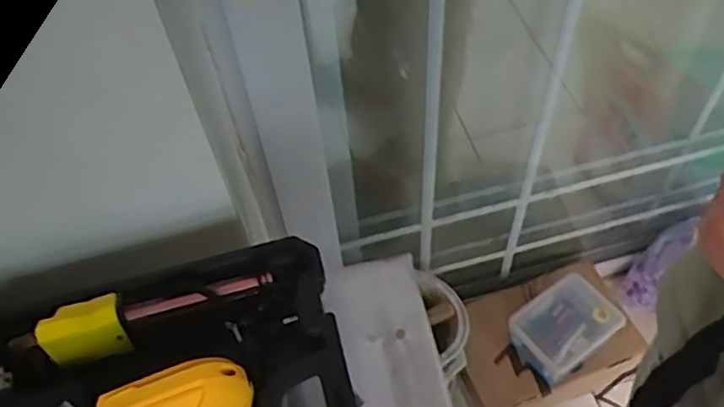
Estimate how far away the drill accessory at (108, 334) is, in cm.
43.4
